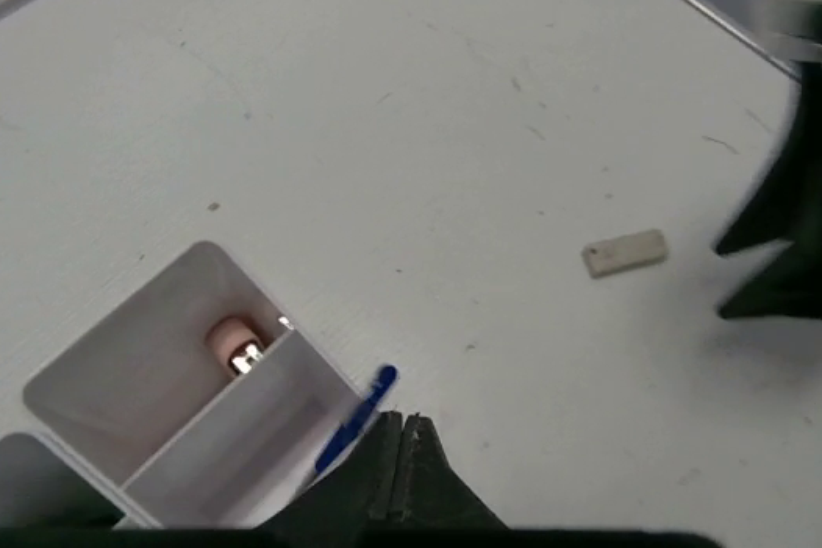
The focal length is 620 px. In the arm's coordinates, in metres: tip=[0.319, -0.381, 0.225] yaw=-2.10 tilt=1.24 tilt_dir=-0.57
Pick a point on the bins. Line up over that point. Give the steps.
Bins: pixel (175, 356)
Spot straight below the gripper: (378, 518)
Error right in the picture ≈ -0.100 m
Error up in the picture ≈ 0.066 m
Picture right, in the arm's axes = (cos(yaw), sin(yaw)) = (cos(-2.10), sin(-2.10)) = (-0.505, -0.863)
Picture up, in the arm's axes = (-sin(yaw), cos(yaw)) = (0.863, -0.505)
Move = error right × picture right + error up × picture up = -0.100 × (-0.505, -0.863) + 0.066 × (0.863, -0.505) = (0.107, 0.053) m
New position = tip + move = (0.319, -0.381) + (0.107, 0.053) = (0.426, -0.328) m
Length of the move = √(0.107² + 0.053²) = 0.119 m
Lined up to begin with (within 0.02 m)? 0.119 ≥ 0.02, so no
